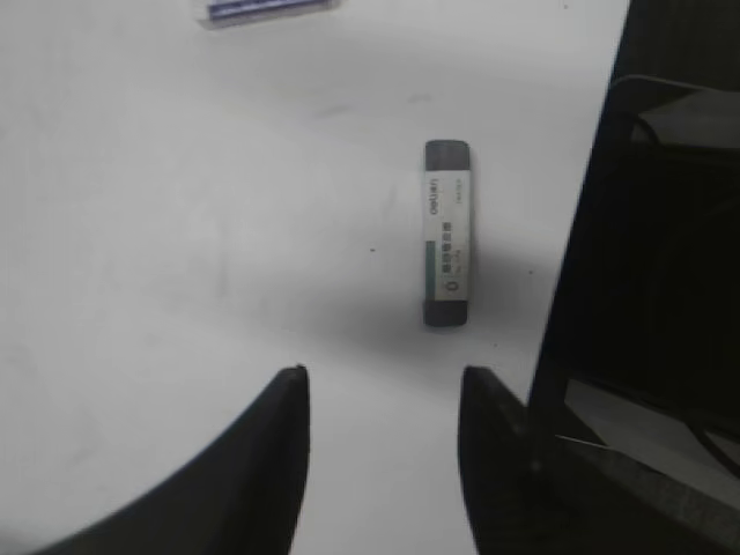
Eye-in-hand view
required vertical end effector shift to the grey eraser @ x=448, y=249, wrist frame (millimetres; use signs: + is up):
+6
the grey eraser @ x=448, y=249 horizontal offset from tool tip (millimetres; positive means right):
+24
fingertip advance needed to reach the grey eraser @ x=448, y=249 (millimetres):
89
